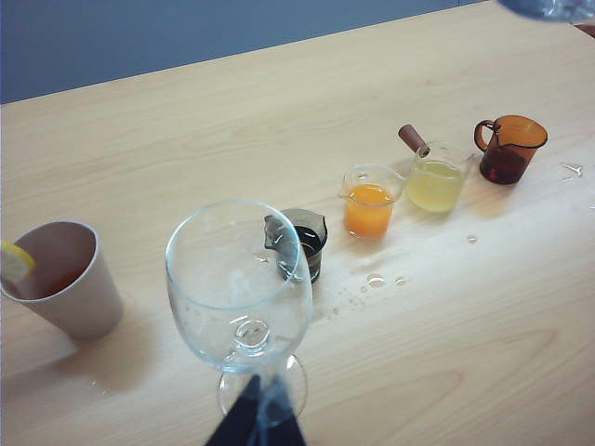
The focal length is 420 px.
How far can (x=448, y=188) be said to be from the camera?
45.7 centimetres

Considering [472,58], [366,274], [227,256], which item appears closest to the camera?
[227,256]

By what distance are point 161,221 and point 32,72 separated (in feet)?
1.09

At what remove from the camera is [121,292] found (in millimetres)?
416

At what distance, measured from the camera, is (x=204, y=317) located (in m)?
0.20

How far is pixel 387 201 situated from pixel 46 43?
0.52m

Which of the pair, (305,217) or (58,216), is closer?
(305,217)

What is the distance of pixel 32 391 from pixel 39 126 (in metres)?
0.38

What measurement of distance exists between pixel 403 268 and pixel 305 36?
0.49 metres

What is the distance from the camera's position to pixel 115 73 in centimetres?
64.7

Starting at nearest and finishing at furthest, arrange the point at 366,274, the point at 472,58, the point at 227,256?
the point at 227,256
the point at 366,274
the point at 472,58

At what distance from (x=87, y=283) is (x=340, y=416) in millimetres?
226

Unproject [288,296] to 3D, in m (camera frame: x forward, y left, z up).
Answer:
(0.212, 0.008, -0.037)

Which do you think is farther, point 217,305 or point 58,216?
point 58,216

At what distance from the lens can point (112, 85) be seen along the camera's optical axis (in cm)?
63.8

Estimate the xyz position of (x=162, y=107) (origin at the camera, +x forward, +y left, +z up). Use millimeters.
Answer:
(604, 204, 167)

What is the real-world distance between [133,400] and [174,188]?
0.24m

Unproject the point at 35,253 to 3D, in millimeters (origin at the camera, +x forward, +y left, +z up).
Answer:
(351, 223, -24)

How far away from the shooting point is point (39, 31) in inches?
22.18

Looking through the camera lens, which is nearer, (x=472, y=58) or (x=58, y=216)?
(x=58, y=216)

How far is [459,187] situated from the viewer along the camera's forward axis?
464 mm

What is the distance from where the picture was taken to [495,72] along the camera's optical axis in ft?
2.18

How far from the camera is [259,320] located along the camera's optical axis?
0.21m
